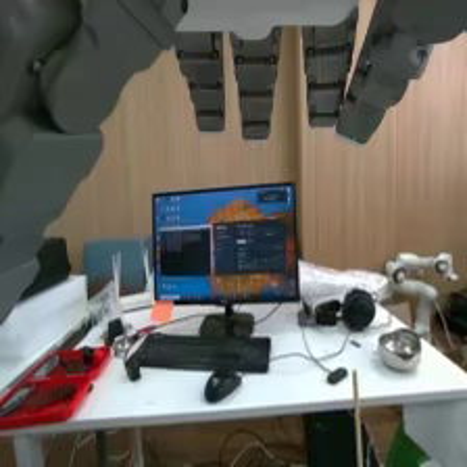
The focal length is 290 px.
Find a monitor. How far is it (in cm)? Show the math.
Position in the image: (226, 247)
Edges: (155, 248), (297, 243)
Size in the image = √((297 - 155)² + (248 - 243)²) = 142 px
True size ≈ 53.3 cm
Depth = focal length × true size / size in the image = 290 × 53.3 / 142 = 108.9 cm
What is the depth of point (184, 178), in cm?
273.4
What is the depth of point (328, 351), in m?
0.88
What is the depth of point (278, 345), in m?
0.94
